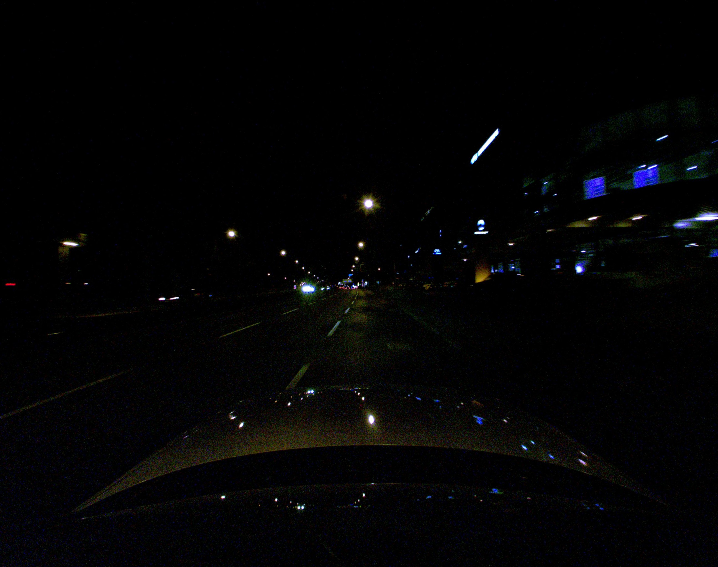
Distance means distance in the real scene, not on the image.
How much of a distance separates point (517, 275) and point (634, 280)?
11.1 m

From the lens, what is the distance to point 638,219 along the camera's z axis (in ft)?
71.1

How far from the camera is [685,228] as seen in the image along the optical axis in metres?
25.9

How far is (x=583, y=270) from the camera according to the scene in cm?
1174

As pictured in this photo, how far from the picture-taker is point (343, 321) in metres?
11.1

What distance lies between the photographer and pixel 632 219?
70.5 ft

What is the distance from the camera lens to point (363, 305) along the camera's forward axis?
715 inches

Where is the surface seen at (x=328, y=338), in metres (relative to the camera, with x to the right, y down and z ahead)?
(-1.00, 1.57, 7.62)

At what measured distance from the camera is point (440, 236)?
21913 millimetres

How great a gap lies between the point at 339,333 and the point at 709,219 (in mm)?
33501

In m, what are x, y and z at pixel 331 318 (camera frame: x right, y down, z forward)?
(-1.45, 1.59, 11.92)

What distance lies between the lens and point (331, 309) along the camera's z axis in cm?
1598

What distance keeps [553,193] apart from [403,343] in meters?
4.38

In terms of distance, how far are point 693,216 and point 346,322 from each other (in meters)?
29.9

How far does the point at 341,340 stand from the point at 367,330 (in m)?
1.67

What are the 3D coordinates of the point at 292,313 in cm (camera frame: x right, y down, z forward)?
(-364, 162, 1378)

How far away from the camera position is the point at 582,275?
37.5 feet
